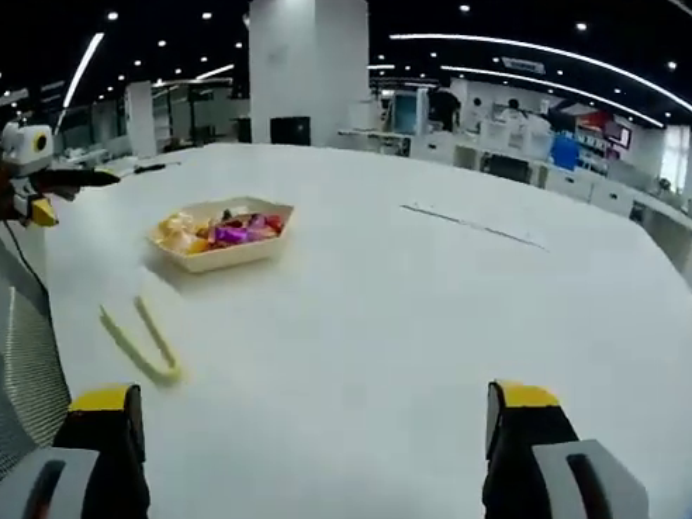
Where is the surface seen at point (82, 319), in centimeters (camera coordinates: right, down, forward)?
(-28.4, 6.8, 22.4)

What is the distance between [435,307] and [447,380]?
95mm

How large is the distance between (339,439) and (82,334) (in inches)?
10.61

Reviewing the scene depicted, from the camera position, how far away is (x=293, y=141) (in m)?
2.796

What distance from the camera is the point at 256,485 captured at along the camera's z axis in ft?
0.416

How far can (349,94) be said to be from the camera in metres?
3.025

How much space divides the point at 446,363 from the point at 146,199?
2.442 ft

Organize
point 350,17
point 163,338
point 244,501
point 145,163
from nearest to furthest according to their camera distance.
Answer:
1. point 244,501
2. point 163,338
3. point 145,163
4. point 350,17

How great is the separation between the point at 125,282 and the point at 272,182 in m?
0.490

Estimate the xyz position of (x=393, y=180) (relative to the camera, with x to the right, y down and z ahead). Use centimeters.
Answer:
(12.6, -20.6, 75.9)

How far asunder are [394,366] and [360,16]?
12.789 feet

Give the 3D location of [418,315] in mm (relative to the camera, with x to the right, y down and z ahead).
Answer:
(70, 53, 275)

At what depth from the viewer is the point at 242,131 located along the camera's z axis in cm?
346.3

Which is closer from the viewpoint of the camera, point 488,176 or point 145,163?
point 488,176

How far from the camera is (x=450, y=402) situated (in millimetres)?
186

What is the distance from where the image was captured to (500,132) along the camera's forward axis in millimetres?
1994

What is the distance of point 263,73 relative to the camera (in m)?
2.828

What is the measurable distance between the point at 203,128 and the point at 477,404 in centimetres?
675.7

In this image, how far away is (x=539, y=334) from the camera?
0.246 meters

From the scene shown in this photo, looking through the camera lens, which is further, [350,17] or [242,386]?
[350,17]

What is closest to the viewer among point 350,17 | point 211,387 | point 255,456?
point 255,456

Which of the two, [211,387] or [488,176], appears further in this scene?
[488,176]

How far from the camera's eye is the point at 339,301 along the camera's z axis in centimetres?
29.3
